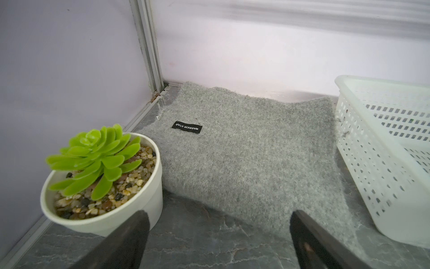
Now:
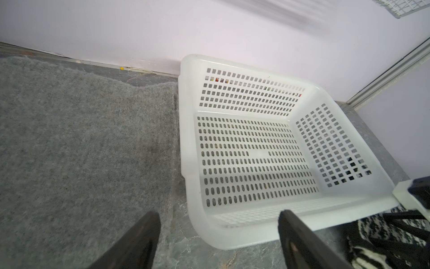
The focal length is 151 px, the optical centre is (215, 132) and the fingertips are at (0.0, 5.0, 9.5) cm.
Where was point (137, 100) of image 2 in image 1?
[296, 110]
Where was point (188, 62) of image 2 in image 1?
[341, 81]
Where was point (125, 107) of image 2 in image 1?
[284, 116]
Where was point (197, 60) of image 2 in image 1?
[349, 79]
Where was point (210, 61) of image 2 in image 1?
[362, 80]
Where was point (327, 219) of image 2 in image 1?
out of view
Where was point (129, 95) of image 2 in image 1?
[288, 107]
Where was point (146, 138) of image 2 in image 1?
[306, 140]
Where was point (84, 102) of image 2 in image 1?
[253, 112]
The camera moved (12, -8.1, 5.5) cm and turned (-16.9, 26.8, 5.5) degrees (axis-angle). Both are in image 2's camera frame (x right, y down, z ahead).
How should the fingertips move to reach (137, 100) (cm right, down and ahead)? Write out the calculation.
In image 1: (296, 110)
Lens distortion: small
Corrected for the turn = (296, 110) rotated by (16.9, -26.8, -5.5) degrees = (217, 62)
Shift in x = 217 - 137 = 80 px
Pixels from centre = 217 - 215 = 2 px
Depth = (focal length * move right - pixels from centre * move ahead) / shift = (151 * 12 - 2 * 5.5) / 80 = (1812 - 11) / 80 = 1801 / 80 = 22.5 cm
Right of the camera: about -11.6 cm
Down from the camera: about -4.5 cm
Offset = (right, down, depth) - fingertips = (-11.6, -4.5, 22.5) - (0.0, 5.0, 9.5) = (-11.6, -9.5, 13.0) cm
Between the fingers? no
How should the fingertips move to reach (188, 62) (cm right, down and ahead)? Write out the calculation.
In image 1: (341, 81)
Lens distortion: small
Corrected for the turn = (341, 81) rotated by (16.9, -26.8, -5.5) degrees = (253, 35)
Shift in x = 253 - 188 = 65 px
Pixels from centre = 253 - 215 = 38 px
Depth = (focal length * move right - pixels from centre * move ahead) / shift = (151 * 12 - 38 * 5.5) / 65 = (1812 - 209) / 65 = 1603 / 65 = 24.7 cm
Right of the camera: about -4.5 cm
Down from the camera: about -10.6 cm
Offset = (right, down, depth) - fingertips = (-4.5, -10.6, 24.7) - (0.0, 5.0, 9.5) = (-4.5, -15.6, 15.2) cm
Between the fingers? no
